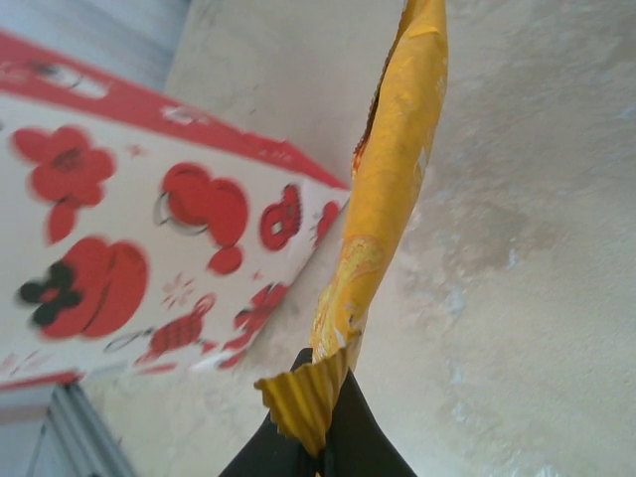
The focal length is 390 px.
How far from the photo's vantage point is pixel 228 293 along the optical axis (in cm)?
25.9

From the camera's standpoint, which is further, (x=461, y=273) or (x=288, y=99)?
(x=288, y=99)

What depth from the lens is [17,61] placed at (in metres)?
0.20

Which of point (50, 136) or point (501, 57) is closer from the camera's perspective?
point (50, 136)

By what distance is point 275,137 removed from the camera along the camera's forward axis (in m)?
0.41

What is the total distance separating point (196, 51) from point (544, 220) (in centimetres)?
53.1

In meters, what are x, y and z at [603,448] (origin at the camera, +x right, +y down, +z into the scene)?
(0.141, 0.104, 0.190)

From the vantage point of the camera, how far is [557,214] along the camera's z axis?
22.4 centimetres

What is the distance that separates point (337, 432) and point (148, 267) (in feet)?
0.56

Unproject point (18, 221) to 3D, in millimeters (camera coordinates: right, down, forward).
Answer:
(-122, -6, 159)

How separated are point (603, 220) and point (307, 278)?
0.698 feet

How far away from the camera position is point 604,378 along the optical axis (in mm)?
195

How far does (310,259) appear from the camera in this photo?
341mm

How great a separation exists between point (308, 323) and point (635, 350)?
0.21 meters

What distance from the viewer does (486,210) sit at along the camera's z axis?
0.25 metres

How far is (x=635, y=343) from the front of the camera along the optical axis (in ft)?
0.62

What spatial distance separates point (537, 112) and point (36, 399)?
802 millimetres

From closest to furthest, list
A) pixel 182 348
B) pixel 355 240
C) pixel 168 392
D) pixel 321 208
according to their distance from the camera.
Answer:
pixel 355 240 < pixel 182 348 < pixel 321 208 < pixel 168 392

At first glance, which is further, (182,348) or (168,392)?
(168,392)

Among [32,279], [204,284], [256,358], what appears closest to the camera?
[32,279]

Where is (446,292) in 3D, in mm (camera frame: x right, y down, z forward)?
(86, 37, 257)

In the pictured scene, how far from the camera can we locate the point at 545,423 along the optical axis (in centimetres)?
20.7

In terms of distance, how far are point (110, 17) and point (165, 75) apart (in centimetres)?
11.1
